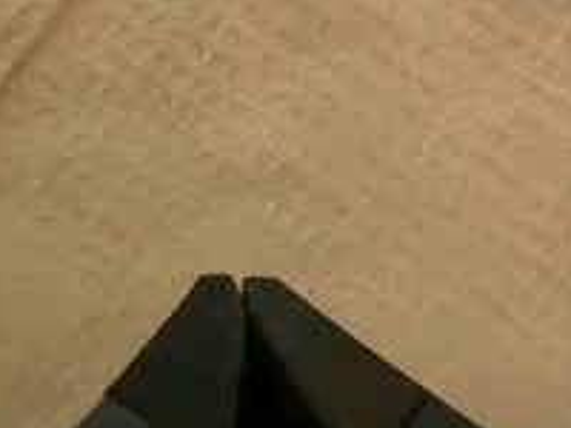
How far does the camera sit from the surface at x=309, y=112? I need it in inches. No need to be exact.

approximately 6in

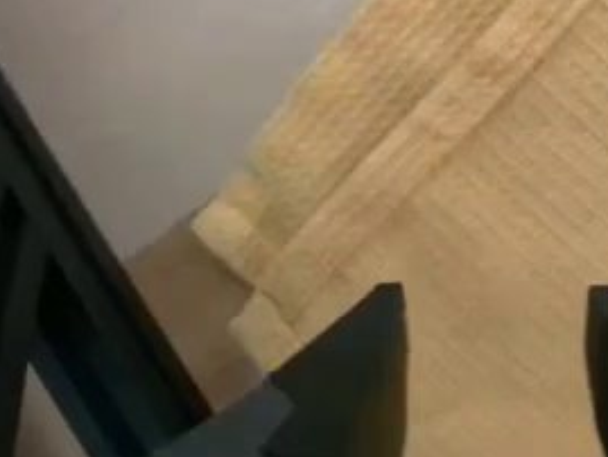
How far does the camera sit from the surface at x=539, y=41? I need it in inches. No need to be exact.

approximately 6in

